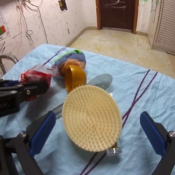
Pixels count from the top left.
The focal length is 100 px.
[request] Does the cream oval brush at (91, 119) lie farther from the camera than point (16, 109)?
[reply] Yes.
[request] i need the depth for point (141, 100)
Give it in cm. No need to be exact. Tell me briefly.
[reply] Point (141, 100) has a depth from the camera of 14 cm.
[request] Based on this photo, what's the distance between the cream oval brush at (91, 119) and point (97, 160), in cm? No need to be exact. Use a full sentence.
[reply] The segment joining the cream oval brush at (91, 119) and point (97, 160) has a length of 5 cm.
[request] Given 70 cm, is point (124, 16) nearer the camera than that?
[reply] No.
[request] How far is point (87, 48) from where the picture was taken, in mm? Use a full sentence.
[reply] The estimated depth of point (87, 48) from the camera is 1663 mm.
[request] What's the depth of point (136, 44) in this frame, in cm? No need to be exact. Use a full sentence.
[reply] In this image, the depth of point (136, 44) is roughly 162 cm.
